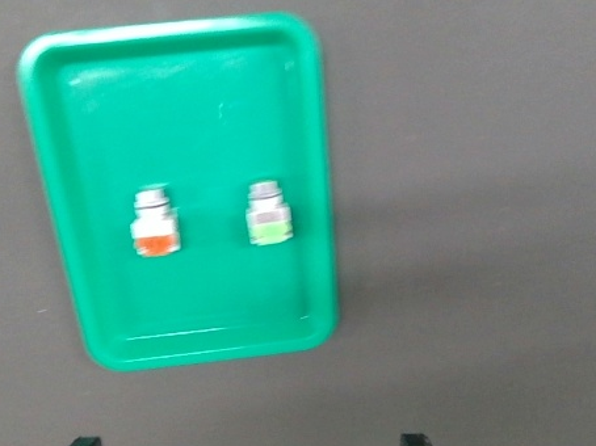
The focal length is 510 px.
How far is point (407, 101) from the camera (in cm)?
50.3
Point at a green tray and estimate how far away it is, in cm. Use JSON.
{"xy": [198, 108], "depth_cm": 48.9}
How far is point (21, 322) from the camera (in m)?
0.548
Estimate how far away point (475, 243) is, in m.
0.558
